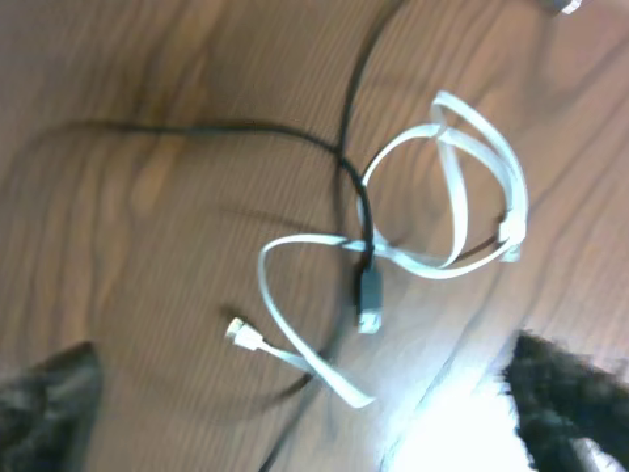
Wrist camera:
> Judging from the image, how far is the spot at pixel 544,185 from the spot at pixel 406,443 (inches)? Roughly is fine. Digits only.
8
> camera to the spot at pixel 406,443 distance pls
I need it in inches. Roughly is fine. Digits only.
11
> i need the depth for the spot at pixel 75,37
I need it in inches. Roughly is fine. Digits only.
12
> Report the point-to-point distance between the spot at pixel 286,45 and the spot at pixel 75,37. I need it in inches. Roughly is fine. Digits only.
6
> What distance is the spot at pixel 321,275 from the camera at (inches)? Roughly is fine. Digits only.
11
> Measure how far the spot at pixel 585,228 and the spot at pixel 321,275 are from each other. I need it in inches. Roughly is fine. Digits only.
7
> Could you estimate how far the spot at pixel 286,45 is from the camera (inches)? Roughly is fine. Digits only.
12
